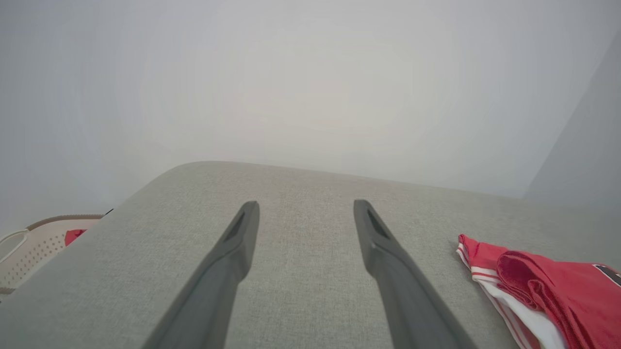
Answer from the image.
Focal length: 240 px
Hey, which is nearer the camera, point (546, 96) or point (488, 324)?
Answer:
Point (488, 324)
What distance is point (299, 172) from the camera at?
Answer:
490 millimetres
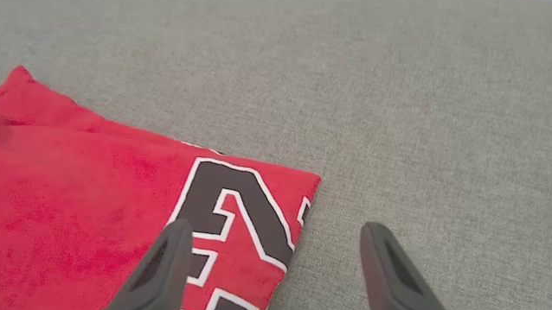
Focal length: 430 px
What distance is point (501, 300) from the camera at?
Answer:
187 millimetres
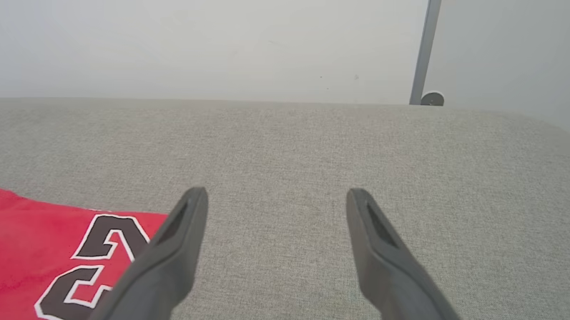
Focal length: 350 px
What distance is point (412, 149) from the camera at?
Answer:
376 millimetres
